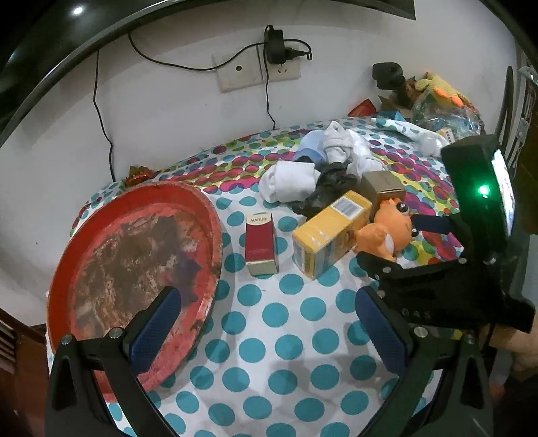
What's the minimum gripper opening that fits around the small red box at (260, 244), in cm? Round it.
3 centimeters.
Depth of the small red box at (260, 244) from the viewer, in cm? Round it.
20 centimeters.
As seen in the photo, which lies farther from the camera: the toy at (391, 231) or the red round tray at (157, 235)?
The red round tray.
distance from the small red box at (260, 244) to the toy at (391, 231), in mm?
132 millimeters.
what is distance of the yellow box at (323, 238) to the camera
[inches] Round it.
7 inches.
